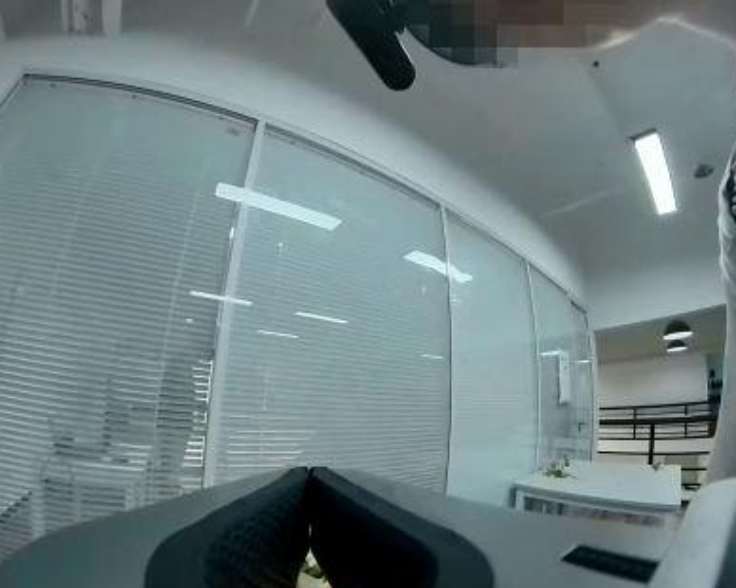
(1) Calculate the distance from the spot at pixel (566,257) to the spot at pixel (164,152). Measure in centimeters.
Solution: 403.3 centimeters.
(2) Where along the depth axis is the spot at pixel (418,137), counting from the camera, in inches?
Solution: 75.9 inches.
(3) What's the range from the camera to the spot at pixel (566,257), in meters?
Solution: 3.349 meters.
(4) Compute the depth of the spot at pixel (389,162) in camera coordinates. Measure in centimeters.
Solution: 164.3 centimeters.
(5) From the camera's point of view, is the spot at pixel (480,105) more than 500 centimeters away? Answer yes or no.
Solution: No.
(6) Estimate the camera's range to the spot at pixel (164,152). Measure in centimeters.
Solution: 83.4 centimeters.
